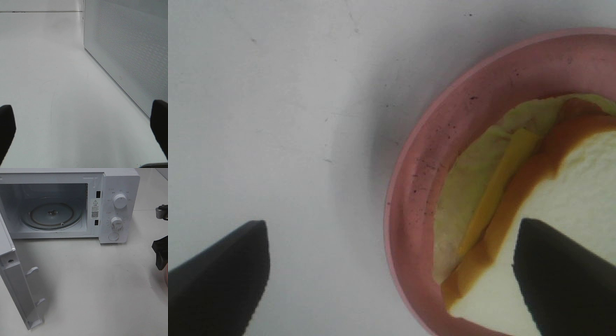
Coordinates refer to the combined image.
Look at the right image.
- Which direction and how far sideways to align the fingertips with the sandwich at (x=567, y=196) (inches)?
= right: 3.5
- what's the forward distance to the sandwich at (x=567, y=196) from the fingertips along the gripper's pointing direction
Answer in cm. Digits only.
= 5.3
